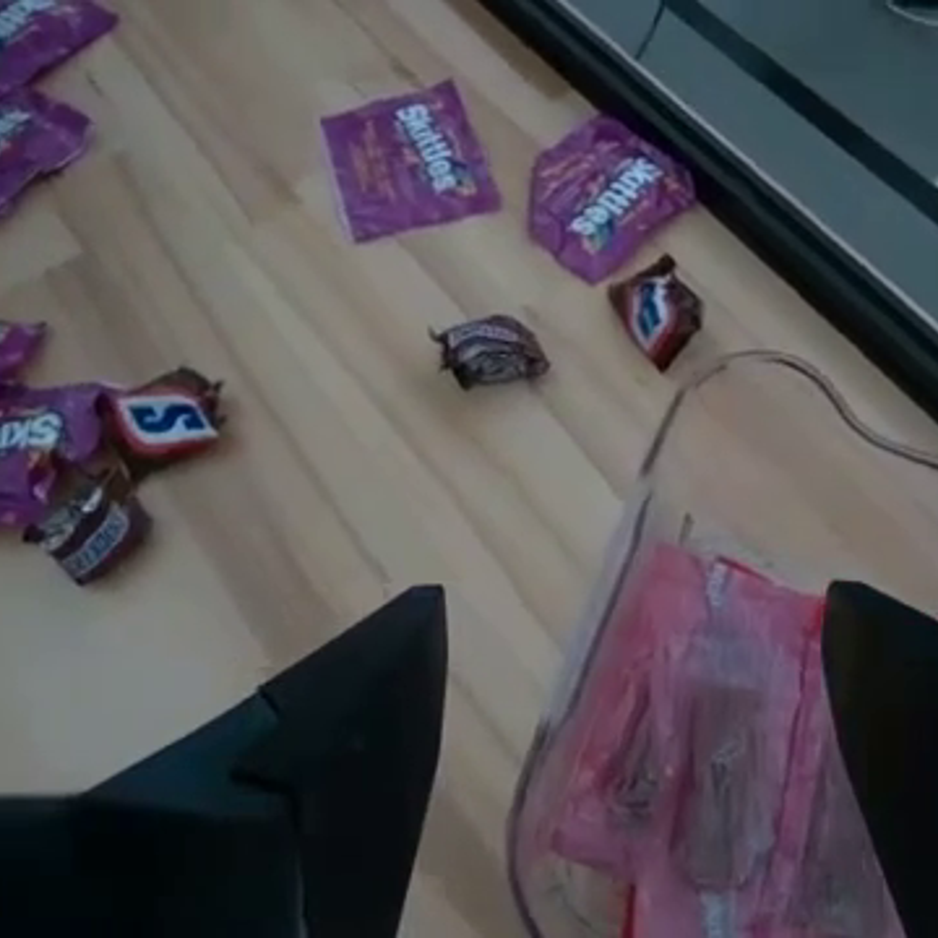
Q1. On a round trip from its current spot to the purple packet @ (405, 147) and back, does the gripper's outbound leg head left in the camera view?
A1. yes

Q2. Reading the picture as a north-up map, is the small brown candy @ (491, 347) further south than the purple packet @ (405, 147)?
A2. yes

